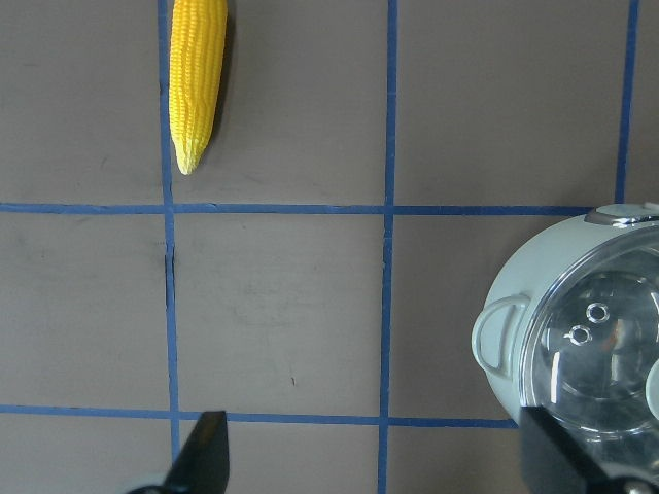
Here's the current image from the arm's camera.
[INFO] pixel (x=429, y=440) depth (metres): 0.541
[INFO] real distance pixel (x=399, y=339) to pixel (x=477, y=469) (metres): 0.178
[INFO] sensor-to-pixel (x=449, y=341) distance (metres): 0.527
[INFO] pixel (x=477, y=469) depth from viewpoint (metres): 0.543
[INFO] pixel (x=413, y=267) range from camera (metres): 0.519
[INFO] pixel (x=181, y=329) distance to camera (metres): 0.540
